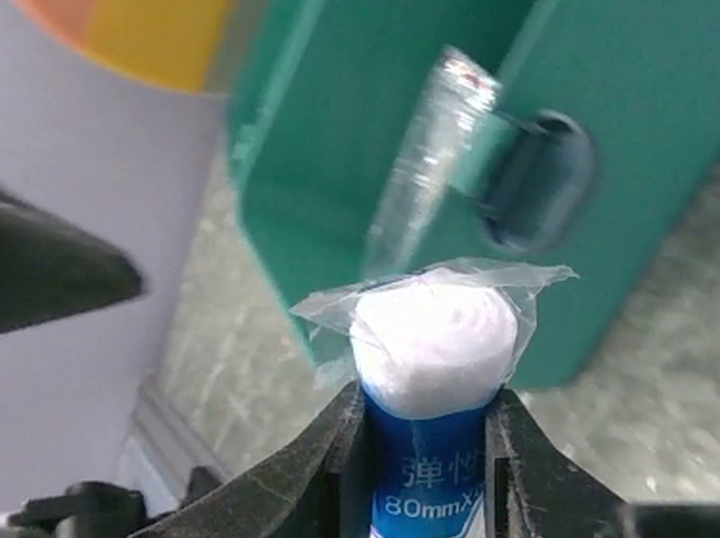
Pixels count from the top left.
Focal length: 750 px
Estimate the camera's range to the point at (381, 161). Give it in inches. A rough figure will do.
16 in
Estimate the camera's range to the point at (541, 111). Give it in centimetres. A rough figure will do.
24 cm
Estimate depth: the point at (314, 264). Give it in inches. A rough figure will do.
15 in
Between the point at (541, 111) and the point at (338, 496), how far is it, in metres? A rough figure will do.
0.18 m
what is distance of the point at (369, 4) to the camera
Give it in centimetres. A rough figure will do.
37 cm
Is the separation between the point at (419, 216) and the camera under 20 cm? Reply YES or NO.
NO
